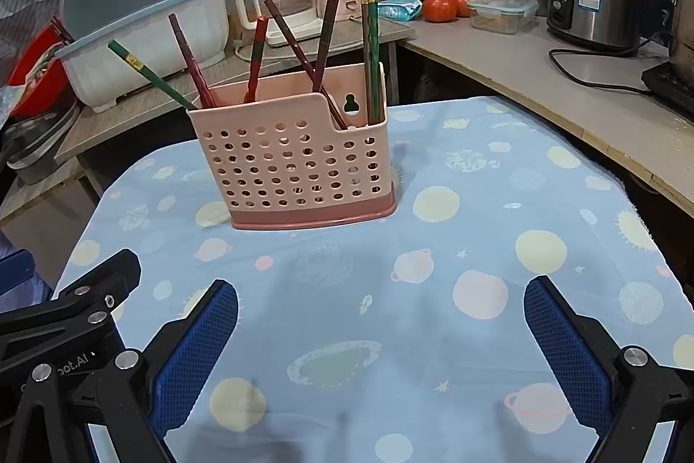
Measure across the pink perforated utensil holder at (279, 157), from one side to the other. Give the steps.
Physical size ≈ 16.0 cm
Edges: (281, 75), (303, 227)
Size in pixels = √((303 - 281)² + (227 - 75)²) = 154 px
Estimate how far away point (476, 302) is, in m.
0.28
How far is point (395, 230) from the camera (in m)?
0.36
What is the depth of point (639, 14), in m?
0.57
